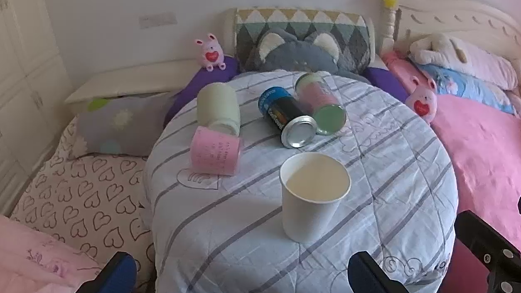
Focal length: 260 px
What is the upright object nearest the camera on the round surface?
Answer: A white paper cup
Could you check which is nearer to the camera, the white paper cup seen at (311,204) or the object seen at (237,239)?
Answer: The white paper cup, by the look of it.
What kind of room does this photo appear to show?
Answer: It appears to be a bedroom, with beds, pillows and soft toys around.
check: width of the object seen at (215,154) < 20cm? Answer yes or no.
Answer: yes
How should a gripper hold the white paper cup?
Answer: Gently by its sides, without crushing it
